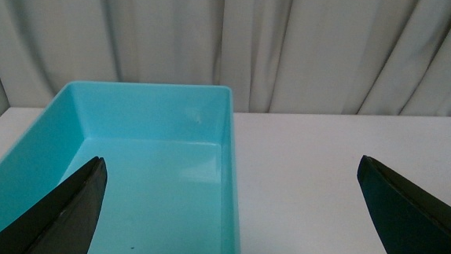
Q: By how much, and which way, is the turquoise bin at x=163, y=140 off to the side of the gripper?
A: 6.4 cm to the left
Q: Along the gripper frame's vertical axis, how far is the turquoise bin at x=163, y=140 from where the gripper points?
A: 24.0 cm down
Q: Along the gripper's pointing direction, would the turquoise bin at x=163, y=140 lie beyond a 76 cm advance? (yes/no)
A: no
